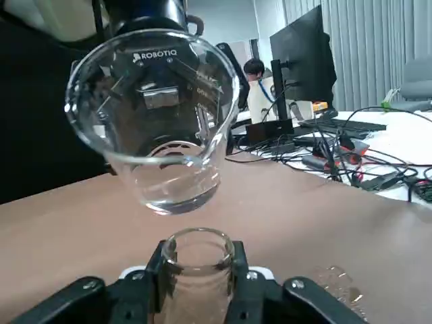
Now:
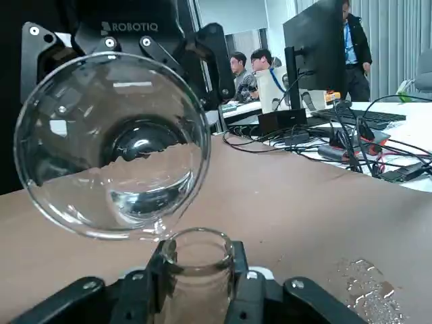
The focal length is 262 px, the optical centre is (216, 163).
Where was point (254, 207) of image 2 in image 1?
[237, 217]
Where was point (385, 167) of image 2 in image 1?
[363, 176]
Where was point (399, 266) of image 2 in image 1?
[368, 272]
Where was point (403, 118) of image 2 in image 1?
[384, 128]
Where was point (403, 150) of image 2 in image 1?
[381, 160]
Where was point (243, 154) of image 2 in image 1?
[232, 164]
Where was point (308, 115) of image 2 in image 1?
[295, 125]
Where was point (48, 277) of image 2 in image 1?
[32, 290]
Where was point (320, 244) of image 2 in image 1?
[297, 252]
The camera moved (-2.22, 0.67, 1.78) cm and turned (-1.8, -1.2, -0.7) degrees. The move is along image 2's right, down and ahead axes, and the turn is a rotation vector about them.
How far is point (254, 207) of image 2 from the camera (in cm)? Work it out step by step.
Match in image 1: (237, 217)
Lens distortion: small
With the camera's turn undone = (237, 217) rotated by (1.8, 1.2, 0.7) degrees = (242, 209)
Shift in x = 242 - 254 = -12 px
Pixels from centre = 242 - 216 = 26 px
Depth = (focal length * move right - pixels from centre * move ahead) / shift = (262 * (-2.22) - 26 * 1.78) / (-12) = (-581.64 - 46.28) / (-12) = -627.92 / (-12) = 52.3 cm
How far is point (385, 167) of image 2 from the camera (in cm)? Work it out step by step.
Match in image 1: (363, 176)
Lens distortion: small
With the camera's turn undone = (363, 176) rotated by (1.8, 1.2, 0.7) degrees = (370, 170)
Shift in x = 370 - 385 = -15 px
Pixels from centre = 370 - 216 = 154 px
Depth = (focal length * move right - pixels from centre * move ahead) / shift = (262 * (-2.22) - 154 * 1.78) / (-15) = (-581.64 - 274.12) / (-15) = -855.76 / (-15) = 57.1 cm
